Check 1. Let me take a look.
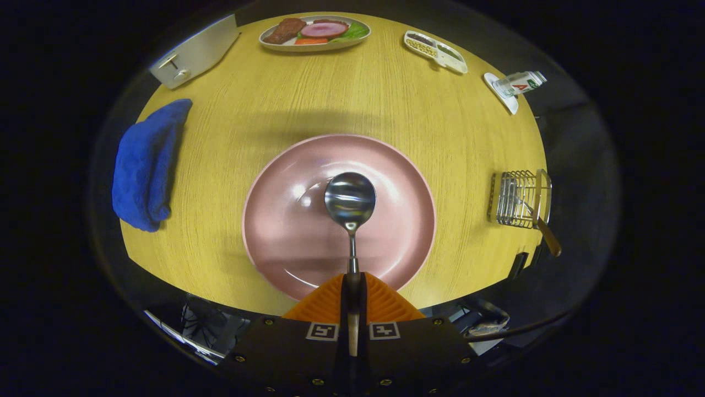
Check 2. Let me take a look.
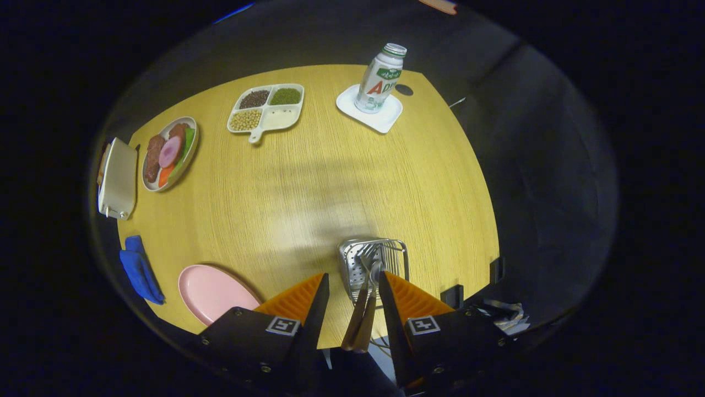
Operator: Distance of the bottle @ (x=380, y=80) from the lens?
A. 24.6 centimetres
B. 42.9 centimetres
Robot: A
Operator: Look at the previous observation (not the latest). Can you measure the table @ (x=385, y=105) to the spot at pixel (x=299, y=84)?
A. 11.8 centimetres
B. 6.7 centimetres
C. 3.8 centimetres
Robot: A
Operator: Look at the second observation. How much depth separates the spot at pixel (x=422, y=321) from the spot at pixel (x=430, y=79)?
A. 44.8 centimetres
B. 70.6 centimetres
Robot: A
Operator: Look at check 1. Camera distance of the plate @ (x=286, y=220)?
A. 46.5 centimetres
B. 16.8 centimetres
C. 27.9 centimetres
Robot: B
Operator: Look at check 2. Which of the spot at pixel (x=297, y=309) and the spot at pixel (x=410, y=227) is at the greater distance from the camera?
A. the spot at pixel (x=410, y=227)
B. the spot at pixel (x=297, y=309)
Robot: A
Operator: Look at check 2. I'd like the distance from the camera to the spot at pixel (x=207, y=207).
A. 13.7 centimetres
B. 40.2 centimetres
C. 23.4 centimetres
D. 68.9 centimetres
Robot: C
